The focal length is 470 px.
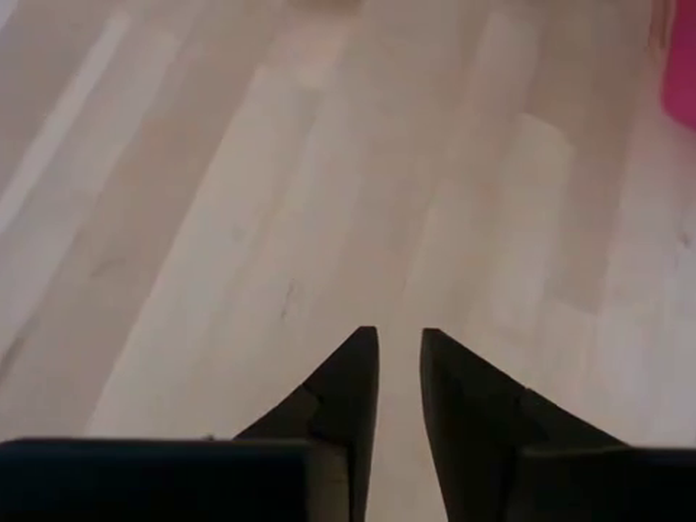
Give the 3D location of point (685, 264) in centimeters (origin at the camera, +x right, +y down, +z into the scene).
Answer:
(26.0, 0.3, 35.7)

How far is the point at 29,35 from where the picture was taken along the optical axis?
28.4 cm

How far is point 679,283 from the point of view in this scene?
352 millimetres

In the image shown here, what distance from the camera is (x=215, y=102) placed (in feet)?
0.990

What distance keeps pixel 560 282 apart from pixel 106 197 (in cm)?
29.9

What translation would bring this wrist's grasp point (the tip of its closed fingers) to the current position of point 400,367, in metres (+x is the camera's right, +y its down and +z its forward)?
(0.021, 0.045, 0.178)

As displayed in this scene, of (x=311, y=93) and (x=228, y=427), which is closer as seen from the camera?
(x=228, y=427)

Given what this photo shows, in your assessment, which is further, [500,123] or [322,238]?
[500,123]

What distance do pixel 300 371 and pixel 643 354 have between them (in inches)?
9.61

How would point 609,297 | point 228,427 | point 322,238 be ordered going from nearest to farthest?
1. point 228,427
2. point 322,238
3. point 609,297

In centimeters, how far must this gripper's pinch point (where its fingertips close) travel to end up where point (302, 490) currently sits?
7.5

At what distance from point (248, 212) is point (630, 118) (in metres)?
0.318

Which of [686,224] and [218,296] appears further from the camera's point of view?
[686,224]

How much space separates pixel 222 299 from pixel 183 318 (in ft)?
0.078

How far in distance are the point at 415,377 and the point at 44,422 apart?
0.666ft

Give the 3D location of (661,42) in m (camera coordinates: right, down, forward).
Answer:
(0.277, -0.193, 0.410)

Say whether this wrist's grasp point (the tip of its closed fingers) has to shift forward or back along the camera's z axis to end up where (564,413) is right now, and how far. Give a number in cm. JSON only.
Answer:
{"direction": "back", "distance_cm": 4.3}

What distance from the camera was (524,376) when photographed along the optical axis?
0.304 metres

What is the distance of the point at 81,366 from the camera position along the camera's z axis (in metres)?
0.248

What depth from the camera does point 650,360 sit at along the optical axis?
330mm

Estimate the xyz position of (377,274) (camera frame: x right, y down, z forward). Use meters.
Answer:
(0.019, 0.009, 0.298)

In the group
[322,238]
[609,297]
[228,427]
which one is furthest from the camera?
[609,297]

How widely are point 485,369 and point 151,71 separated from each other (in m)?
0.296

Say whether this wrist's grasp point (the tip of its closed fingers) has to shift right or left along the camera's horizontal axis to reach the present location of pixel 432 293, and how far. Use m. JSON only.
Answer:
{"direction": "right", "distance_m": 0.044}

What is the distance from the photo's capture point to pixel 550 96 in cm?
36.6

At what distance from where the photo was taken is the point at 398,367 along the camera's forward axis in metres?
0.287

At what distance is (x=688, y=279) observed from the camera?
35.5cm
